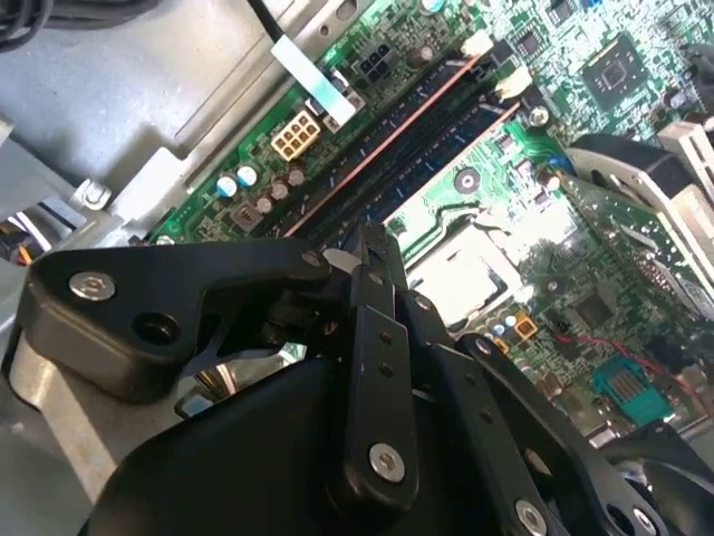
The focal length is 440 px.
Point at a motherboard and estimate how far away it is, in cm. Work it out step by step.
Position in the image: (474, 95)
Endpoints: (162, 221), (678, 221)
Apparent size = 678 - 162 = 516 px
Physical size ~ 19.7 cm
Distance from the camera = focal length * physical size / apparent size = 440 * 19.7 / 516 = 16.8 cm
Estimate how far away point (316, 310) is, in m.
0.107
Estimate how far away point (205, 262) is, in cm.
8.9
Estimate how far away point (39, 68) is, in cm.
18.1
